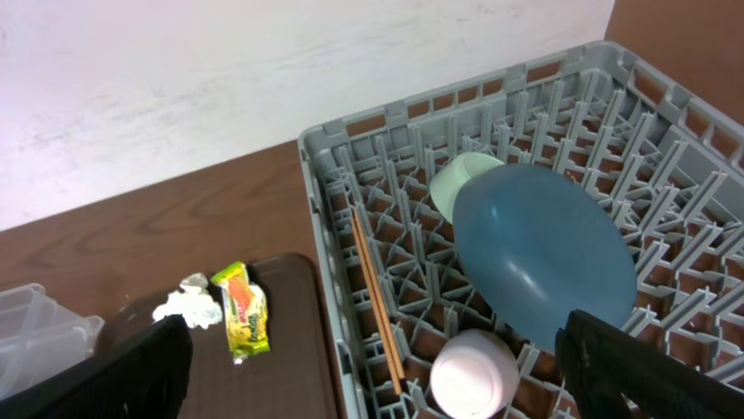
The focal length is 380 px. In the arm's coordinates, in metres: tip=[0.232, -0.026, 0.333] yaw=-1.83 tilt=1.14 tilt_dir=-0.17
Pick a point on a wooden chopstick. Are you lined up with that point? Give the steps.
Wooden chopstick: pixel (370, 279)
Where the gripper would land, going straight down: below the image
Gap right in the image ≈ -0.063 m
Gap up in the image ≈ 0.195 m
Image right, in the arm's axes = (cos(yaw), sin(yaw)) = (cos(-1.83), sin(-1.83)) = (-0.256, -0.967)
Image up, in the arm's axes = (-sin(yaw), cos(yaw)) = (0.967, -0.256)
Move = gap right × image right + gap up × image up = -0.063 × (-0.256, -0.967) + 0.195 × (0.967, -0.256) = (0.205, 0.011) m
Goal = tip + move = (0.232, -0.026) + (0.205, 0.011) = (0.437, -0.015) m
Distance to move = √(0.205² + 0.011²) = 0.205 m
Lined up (within 0.02 m)? 0.205 ≥ 0.02, so no
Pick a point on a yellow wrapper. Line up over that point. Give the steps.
Yellow wrapper: pixel (244, 297)
Where the gripper would land, going straight down: below the image
Gap right in the image ≈ -0.229 m
Gap up in the image ≈ 0.190 m
Image right, in the arm's axes = (cos(yaw), sin(yaw)) = (cos(-1.83), sin(-1.83)) = (-0.256, -0.967)
Image up, in the arm's axes = (-sin(yaw), cos(yaw)) = (0.967, -0.256)
Move = gap right × image right + gap up × image up = -0.229 × (-0.256, -0.967) + 0.190 × (0.967, -0.256) = (0.242, 0.173) m
Goal = tip + move = (0.232, -0.026) + (0.242, 0.173) = (0.474, 0.147) m
Distance to move = √(0.242² + 0.173²) = 0.297 m
Lined up before moving (within 0.02 m)? 0.297 ≥ 0.02, so no
